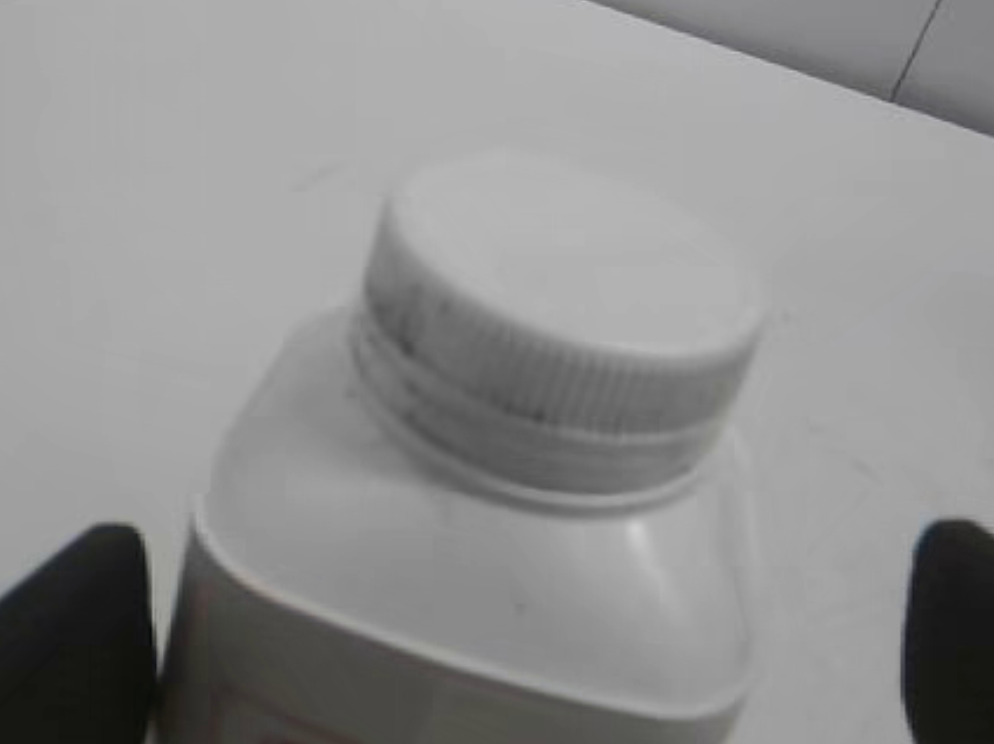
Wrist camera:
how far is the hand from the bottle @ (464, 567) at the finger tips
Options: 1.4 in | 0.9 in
0.9 in
